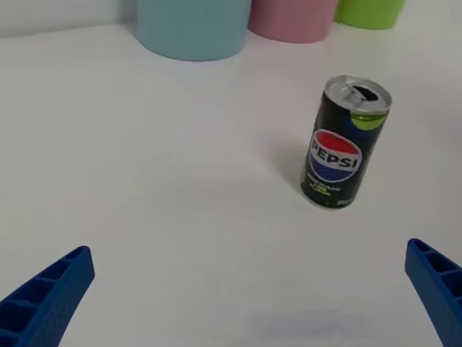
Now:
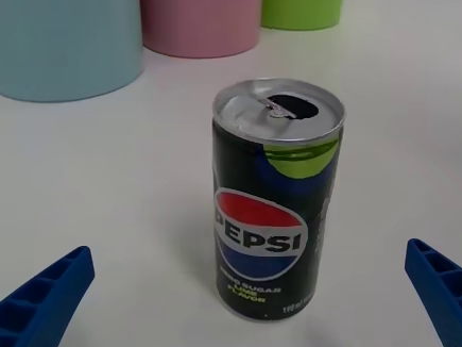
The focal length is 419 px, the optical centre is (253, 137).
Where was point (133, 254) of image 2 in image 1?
[251, 163]
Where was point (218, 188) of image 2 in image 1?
[318, 129]
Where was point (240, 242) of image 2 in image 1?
[325, 159]
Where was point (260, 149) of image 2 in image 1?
[347, 112]
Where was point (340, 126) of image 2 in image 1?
[388, 108]
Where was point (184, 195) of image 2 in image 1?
[278, 136]
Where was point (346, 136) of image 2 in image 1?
[387, 116]
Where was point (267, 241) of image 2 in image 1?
[339, 160]
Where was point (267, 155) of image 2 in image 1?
[350, 116]
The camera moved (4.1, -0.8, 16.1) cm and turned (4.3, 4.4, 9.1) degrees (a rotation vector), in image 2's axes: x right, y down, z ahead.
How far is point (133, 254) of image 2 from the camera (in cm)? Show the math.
Same point in image 1: (251, 163)
Lens distortion: small
Without the rotation = (251, 163) rotated by (-4.3, -4.4, -9.1) degrees = (225, 197)
Shift in x = 225 - 133 = 92 px
Pixels from centre = 225 - 253 = -28 px
Depth = (focal length * move right - pixels from centre * move ahead) / shift = (419 * 4.1 - (-28) * 16.1) / 92 = (1717.9 - (-450.8)) / 92 = 2168.7 / 92 = 23.6 cm
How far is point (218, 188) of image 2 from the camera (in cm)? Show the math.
Same point in image 1: (318, 129)
Lens distortion: small
Without the rotation = (318, 129) rotated by (-4.3, -4.4, -9.1) degrees = (286, 153)
Shift in x = 286 - 218 = 68 px
Pixels from centre = 286 - 253 = 33 px
Depth = (focal length * move right - pixels from centre * move ahead) / shift = (419 * 4.1 - 33 * 16.1) / 68 = (1717.9 - 531.3) / 68 = 1186.6 / 68 = 17.4 cm
